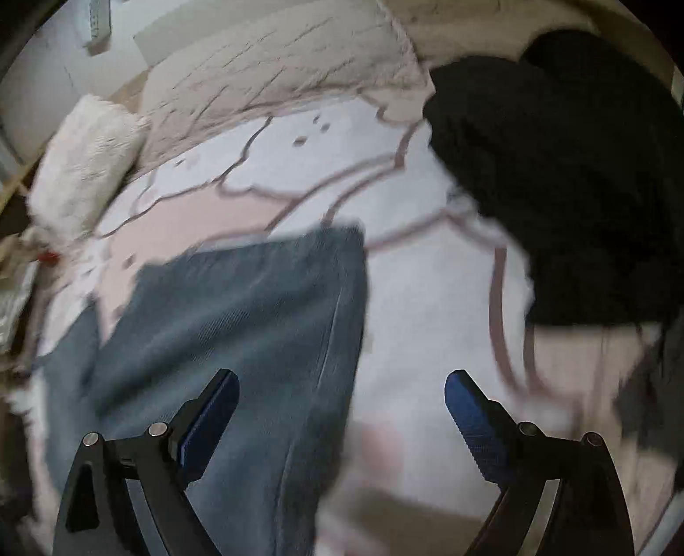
**Find out if the point @ (252, 325) is farther than 0.4 metres from the camera**
no

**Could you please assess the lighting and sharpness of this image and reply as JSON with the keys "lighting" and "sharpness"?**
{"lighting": "dim", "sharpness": "blurry"}

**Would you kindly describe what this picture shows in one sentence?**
An open gripper is held over a bed with a patterned cover, on which a blue-grey piece of cloth and a black piece of cloth are lying, with cushions or pillows towards the back.

**Which is nearest the camera out of the bedspread @ (428, 281) and pixel (296, 392)?**
pixel (296, 392)

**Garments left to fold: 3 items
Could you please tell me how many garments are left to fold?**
There are 3 items left to fold.

**Find the distance between the black garment @ (560, 170) and the camera. (Unit: m)**
roughly 0.154 metres

**How far is pixel (547, 190) from me, looking through this camera in m?**
roughly 0.170 metres

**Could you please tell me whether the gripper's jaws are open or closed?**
They are open.

